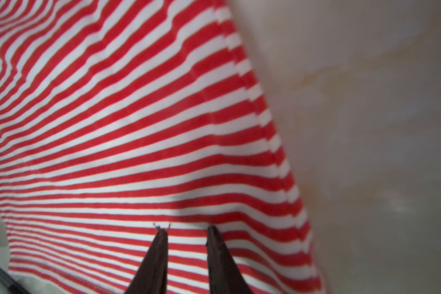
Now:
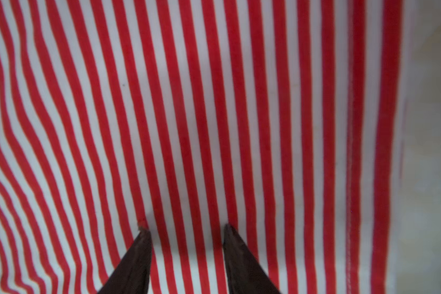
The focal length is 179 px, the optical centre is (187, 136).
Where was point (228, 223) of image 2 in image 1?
moved
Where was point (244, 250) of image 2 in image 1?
on the gripper
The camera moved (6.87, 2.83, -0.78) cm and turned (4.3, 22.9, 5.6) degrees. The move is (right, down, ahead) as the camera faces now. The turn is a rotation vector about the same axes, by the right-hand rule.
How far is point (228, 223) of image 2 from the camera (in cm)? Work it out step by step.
In image 1: it moved, so can't triangulate
Depth by eye ≈ 9.4 cm
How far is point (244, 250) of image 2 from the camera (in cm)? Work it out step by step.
In image 1: it moves with the camera, so can't triangulate
Depth by eye ≈ 7.4 cm
